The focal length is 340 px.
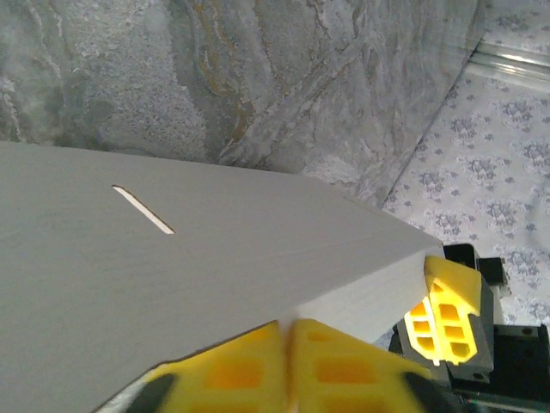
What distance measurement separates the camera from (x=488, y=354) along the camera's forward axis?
192 mm

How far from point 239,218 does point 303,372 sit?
0.290 ft

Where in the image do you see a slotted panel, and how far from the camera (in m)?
(215, 258), 0.104 m

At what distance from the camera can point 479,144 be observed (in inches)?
24.37

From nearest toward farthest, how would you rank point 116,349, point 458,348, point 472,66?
point 116,349, point 458,348, point 472,66

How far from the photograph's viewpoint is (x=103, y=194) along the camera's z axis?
12.1cm

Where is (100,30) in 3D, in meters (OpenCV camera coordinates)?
(-0.085, -0.084, 0.159)

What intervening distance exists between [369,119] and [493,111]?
14.35 inches

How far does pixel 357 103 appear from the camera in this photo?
0.36m

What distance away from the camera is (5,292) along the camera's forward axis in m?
0.07

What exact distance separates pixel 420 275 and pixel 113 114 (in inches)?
7.67

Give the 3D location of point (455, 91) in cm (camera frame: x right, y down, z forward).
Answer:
(34.6, -22.7, 65.7)

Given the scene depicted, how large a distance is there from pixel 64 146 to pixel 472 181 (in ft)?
2.11

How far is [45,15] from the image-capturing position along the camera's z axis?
5.59 inches

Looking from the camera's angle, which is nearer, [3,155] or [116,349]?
[116,349]

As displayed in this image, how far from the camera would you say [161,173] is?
0.17 meters

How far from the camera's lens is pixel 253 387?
0.06 metres

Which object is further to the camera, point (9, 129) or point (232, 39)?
point (232, 39)
